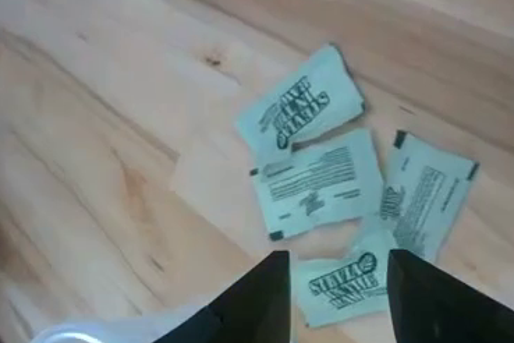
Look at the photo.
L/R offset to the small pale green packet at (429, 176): right by 1.5 inches
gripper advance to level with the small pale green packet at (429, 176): 2.6 inches
